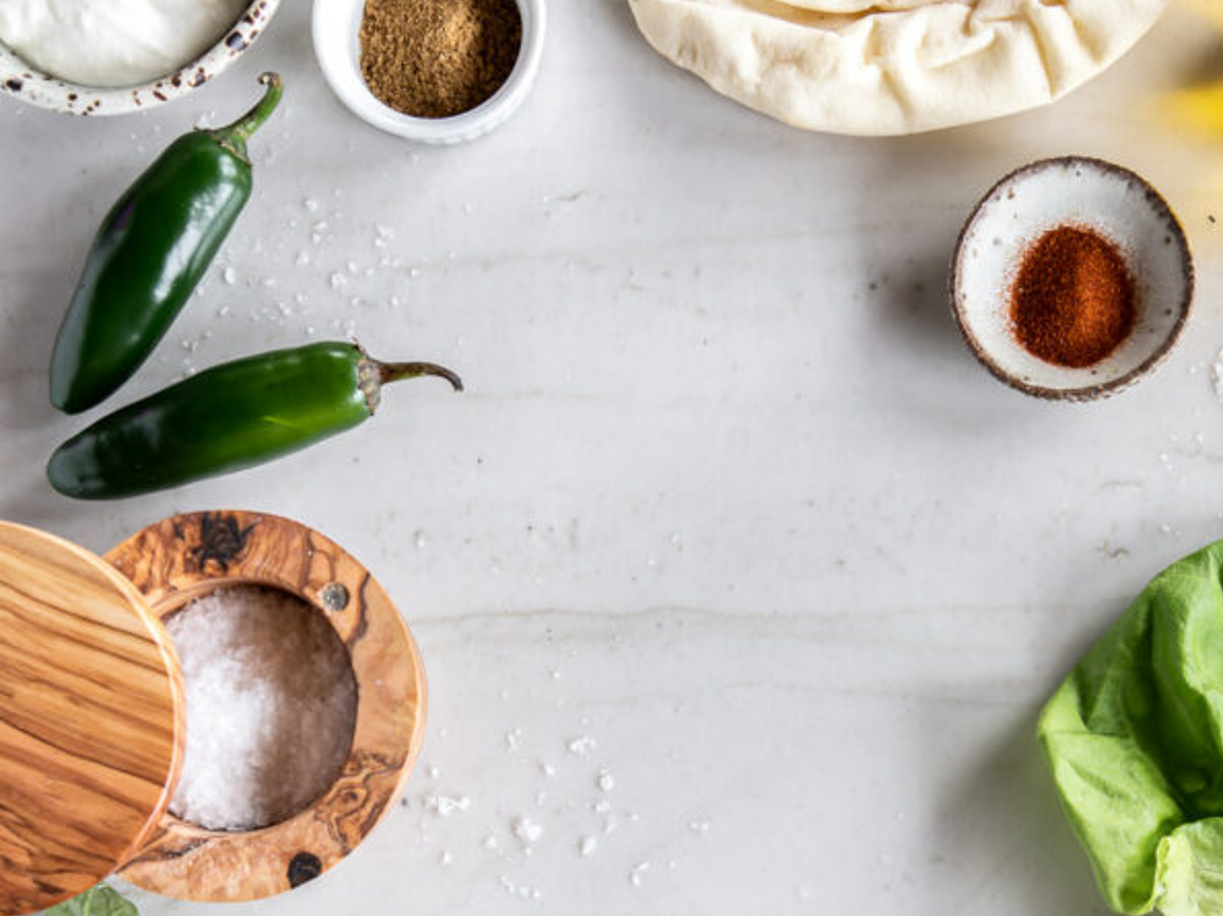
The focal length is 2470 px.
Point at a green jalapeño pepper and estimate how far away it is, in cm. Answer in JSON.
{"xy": [231, 418], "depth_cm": 55.5}
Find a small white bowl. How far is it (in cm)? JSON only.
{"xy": [1108, 219], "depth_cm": 56.8}
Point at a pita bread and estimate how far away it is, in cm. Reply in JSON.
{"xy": [944, 38], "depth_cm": 56.0}
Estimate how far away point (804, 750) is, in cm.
58.2
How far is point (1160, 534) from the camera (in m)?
0.58
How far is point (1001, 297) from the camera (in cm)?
57.1
